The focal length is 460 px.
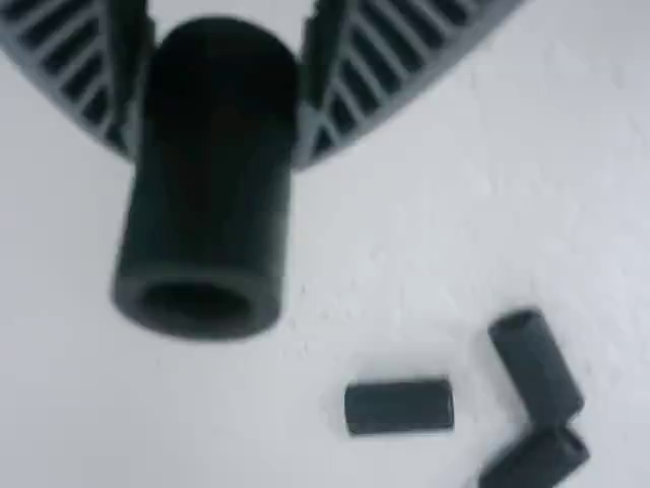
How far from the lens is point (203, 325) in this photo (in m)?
0.12

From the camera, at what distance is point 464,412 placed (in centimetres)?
26.3

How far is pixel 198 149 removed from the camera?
0.10 metres

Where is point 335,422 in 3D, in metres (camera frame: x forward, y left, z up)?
(0.261, -0.009, -0.104)

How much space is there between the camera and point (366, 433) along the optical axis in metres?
0.25

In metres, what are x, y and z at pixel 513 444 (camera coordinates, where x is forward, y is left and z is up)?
(0.258, -0.108, -0.116)

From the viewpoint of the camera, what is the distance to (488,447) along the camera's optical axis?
0.843 ft

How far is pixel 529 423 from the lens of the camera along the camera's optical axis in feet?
0.87

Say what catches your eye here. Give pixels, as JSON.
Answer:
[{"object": "black sleeve", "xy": [208, 203]}]

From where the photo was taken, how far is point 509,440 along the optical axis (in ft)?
0.85

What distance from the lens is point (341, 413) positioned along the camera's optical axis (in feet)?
0.86
